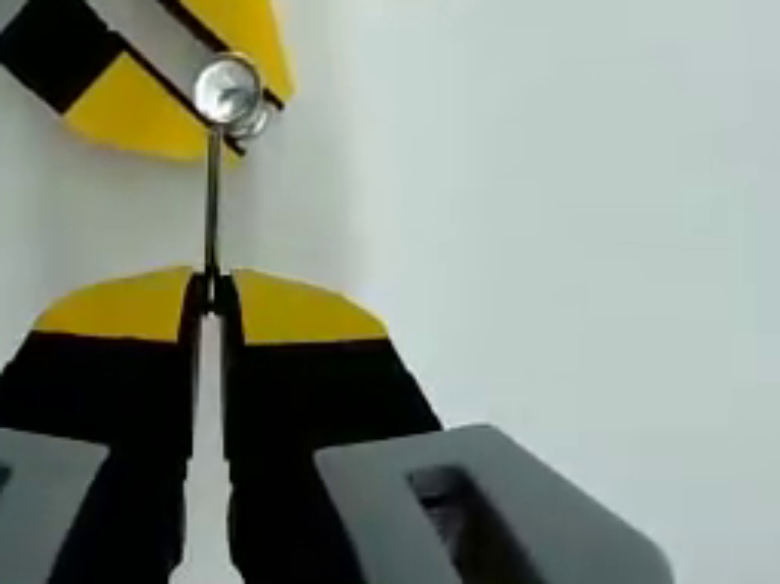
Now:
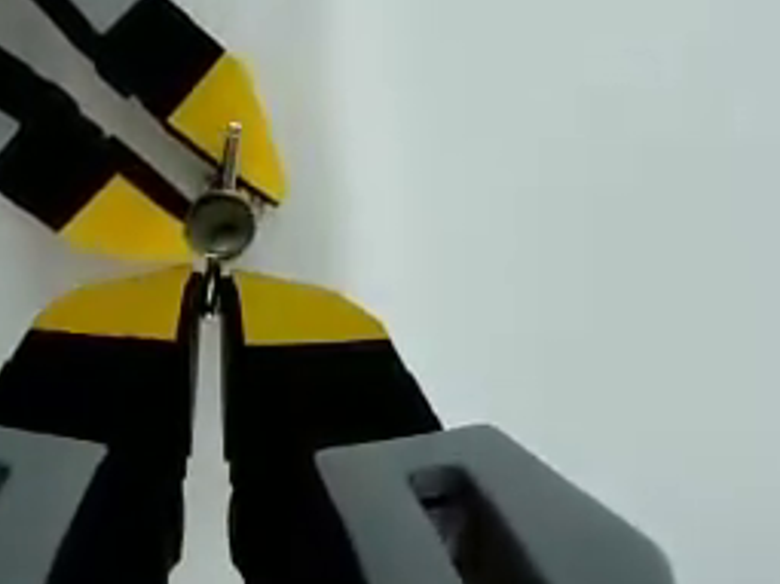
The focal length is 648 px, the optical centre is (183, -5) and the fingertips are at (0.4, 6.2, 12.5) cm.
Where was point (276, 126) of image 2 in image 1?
[281, 20]
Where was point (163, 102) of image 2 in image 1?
out of view
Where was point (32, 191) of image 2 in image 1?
[37, 70]
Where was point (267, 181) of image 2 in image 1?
[273, 77]
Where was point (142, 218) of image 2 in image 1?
[147, 101]
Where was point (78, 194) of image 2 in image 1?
[83, 74]
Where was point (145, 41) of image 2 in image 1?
out of view
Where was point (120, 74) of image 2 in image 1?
out of view
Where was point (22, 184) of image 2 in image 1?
[29, 63]
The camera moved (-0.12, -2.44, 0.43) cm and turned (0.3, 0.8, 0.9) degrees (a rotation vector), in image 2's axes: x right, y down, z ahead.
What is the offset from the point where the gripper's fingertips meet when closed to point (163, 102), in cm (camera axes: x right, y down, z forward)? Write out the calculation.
Same point in image 1: out of view, so can't triangulate
Depth ~ 14.2 cm
Right of the camera = (x - centre x) * depth / focal length = (163 - 183) * 14.2 / 648 = -0.4 cm
Down from the camera = (y - centre y) * depth / focal length = (102 - (-5)) * 14.2 / 648 = 2.3 cm
From the fingertips = (right, down, depth) - fingertips = (-0.4, 2.3, 14.2) - (0.4, 6.2, 12.5) = (-0.8, -3.9, 1.7) cm
Would closing now pinch that exact spot? no
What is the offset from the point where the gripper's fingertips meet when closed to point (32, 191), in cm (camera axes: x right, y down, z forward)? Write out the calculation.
Same point in image 1: (37, 70)
Lens distortion: small
With the camera's turn undone = (37, 70) rotated by (-0.3, -0.8, -0.9) degrees = (29, 76)
Shift in y = 76 - 191 = -115 px
Pixels from centre = 76 - (-5) = 81 px
Depth = (focal length * move down - pixels from centre * move ahead) / shift = (648 * (-2.44) - 81 * 0.43) / (-115) = (-1581.12 - 34.83) / (-115) = -1615.95 / (-115) = 14.1 cm
Right of the camera ~ -3.4 cm
Down from the camera ~ 4.4 cm
From the fingertips = (right, down, depth) - fingertips = (-3.4, 4.4, 14.1) - (0.4, 6.2, 12.5) = (-3.8, -1.8, 1.6) cm
Would closing now pinch that exact spot? maybe
